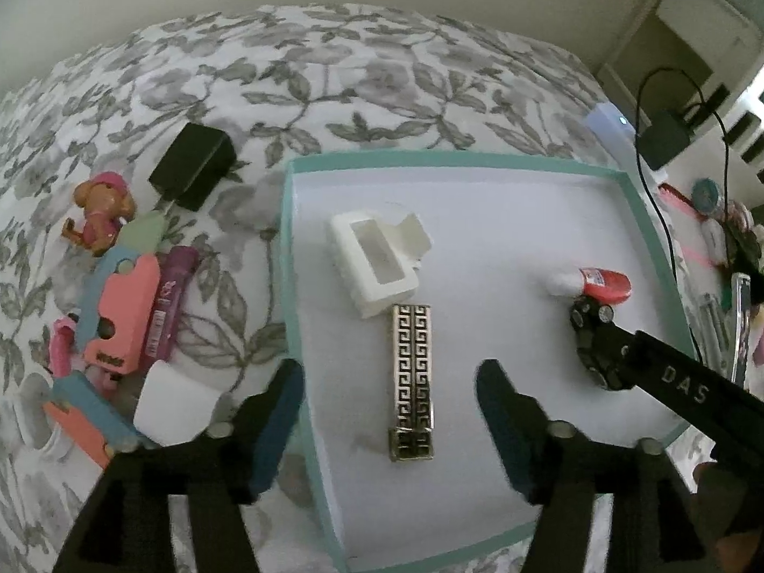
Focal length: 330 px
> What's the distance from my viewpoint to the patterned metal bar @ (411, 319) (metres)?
roughly 0.163 m
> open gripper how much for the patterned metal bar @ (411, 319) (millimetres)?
roughly 18 mm
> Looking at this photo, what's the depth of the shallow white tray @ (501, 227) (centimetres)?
roughly 21.1 cm
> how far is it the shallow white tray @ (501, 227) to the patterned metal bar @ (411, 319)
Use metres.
roughly 0.097 m
